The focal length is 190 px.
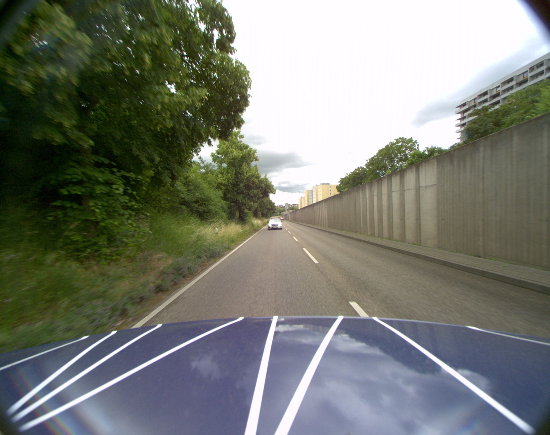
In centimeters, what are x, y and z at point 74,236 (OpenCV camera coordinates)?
(-486, 41, 465)

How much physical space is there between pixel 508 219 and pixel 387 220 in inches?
203

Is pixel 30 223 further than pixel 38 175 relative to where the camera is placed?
No

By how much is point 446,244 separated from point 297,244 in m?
6.80

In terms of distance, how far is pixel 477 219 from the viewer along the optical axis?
18.0ft

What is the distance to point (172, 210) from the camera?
10.7 metres

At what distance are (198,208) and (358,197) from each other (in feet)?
35.7

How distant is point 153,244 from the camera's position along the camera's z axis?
22.3 feet

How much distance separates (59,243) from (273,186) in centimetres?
1889

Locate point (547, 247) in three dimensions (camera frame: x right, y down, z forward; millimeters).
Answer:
(5732, 586, 4078)

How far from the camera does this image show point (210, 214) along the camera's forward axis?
46.4 feet

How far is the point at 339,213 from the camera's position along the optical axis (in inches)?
690

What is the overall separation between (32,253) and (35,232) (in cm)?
113

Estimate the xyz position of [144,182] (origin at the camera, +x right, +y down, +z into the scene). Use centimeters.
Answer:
(-482, -135, 709)

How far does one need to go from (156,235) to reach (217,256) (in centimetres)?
235

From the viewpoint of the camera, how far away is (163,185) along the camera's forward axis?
586 cm

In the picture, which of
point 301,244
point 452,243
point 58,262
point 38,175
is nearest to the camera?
point 58,262

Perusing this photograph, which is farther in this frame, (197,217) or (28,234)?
(197,217)

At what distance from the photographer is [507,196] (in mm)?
4726

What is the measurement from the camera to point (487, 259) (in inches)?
206

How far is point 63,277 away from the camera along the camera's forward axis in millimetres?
3475

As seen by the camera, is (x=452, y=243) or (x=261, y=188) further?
(x=261, y=188)

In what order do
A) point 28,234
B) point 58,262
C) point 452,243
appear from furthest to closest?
point 452,243
point 28,234
point 58,262
